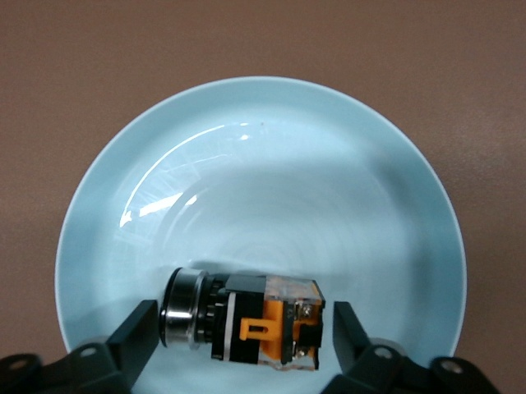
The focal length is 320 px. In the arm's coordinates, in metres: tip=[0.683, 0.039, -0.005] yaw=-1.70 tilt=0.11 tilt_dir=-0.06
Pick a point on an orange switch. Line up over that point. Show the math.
Orange switch: pixel (247, 324)
Where the gripper would land: (245, 320)
Gap right in the image ≈ 0.004 m
Gap up in the image ≈ 0.012 m
Image right, in the arm's axes = (cos(yaw), sin(yaw)) = (cos(-1.70), sin(-1.70)) = (-0.129, -0.992)
Image up, in the arm's axes = (-sin(yaw), cos(yaw)) = (0.992, -0.129)
Move = gap right × image right + gap up × image up = 0.004 × (-0.129, -0.992) + 0.012 × (0.992, -0.129) = (0.011, -0.006) m
Goal = tip + move = (0.683, 0.039) + (0.011, -0.006) = (0.694, 0.033) m
Distance to move = √(0.011² + (-0.006)²) = 0.013 m
Lined up already (within 0.02 m)? 0.013 < 0.02, so yes
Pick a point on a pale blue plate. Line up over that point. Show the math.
Pale blue plate: pixel (247, 148)
Where the gripper would land: (245, 320)
Gap right in the image ≈ 0.003 m
Gap up in the image ≈ 0.087 m
Image right, in the arm's axes = (cos(yaw), sin(yaw)) = (cos(-1.70), sin(-1.70)) = (-0.129, -0.992)
Image up, in the arm's axes = (-sin(yaw), cos(yaw)) = (0.992, -0.129)
Move = gap right × image right + gap up × image up = 0.003 × (-0.129, -0.992) + 0.087 × (0.992, -0.129) = (0.086, -0.014) m
Goal = tip + move = (0.683, 0.039) + (0.086, -0.014) = (0.769, 0.025) m
Distance to move = √(0.086² + (-0.014)²) = 0.087 m
Lined up already (within 0.02 m)? 0.087 ≥ 0.02, so no
